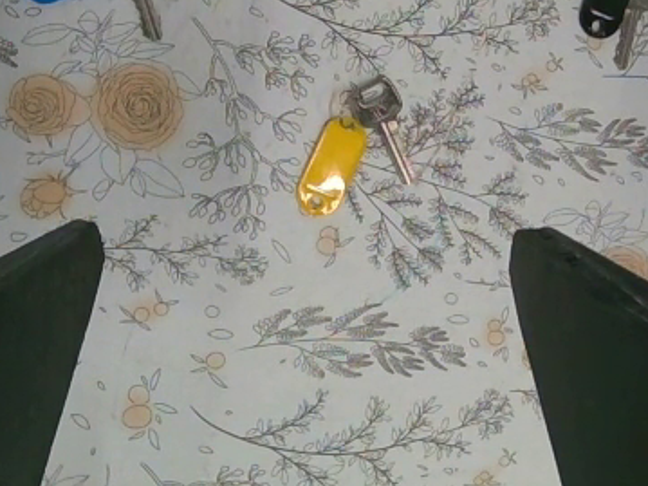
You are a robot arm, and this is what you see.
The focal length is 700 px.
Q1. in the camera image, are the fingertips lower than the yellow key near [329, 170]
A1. yes

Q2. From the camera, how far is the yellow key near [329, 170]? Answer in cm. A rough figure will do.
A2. 33 cm

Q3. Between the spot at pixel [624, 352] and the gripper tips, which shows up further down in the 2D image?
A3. the spot at pixel [624, 352]

